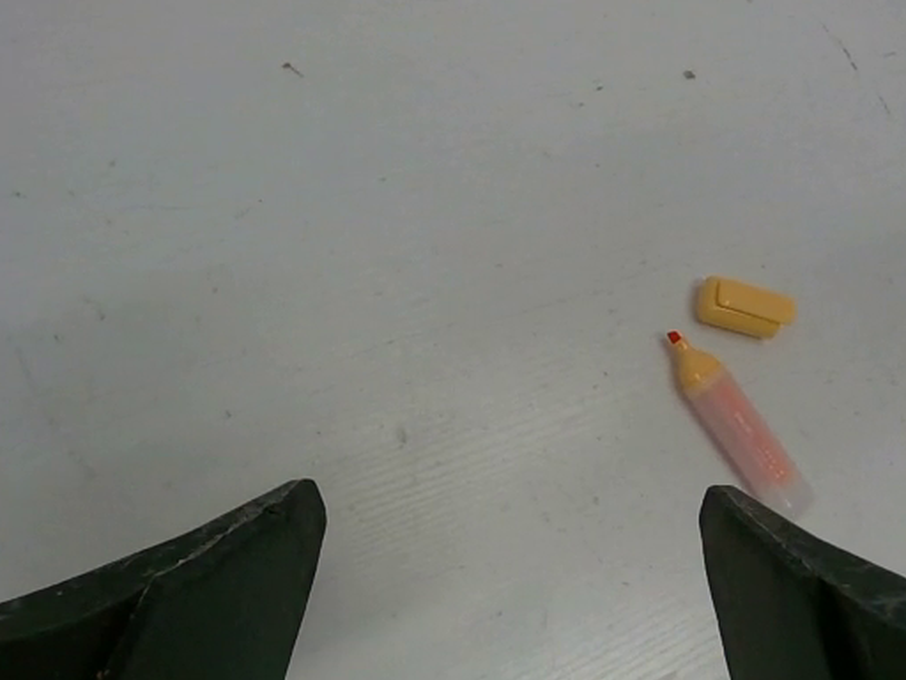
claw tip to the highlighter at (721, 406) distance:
197mm.
